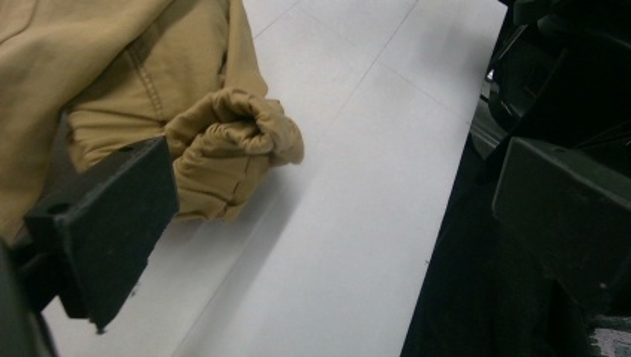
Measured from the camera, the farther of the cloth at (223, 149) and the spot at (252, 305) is the spot at (252, 305).
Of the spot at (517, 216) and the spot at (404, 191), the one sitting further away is the spot at (404, 191).
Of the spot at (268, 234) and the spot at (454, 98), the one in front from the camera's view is the spot at (268, 234).
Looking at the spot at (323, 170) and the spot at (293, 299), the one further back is the spot at (323, 170).
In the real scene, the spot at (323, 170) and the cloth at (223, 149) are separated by 104 mm, point to point.
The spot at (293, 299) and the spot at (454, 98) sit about 244 mm from each other.
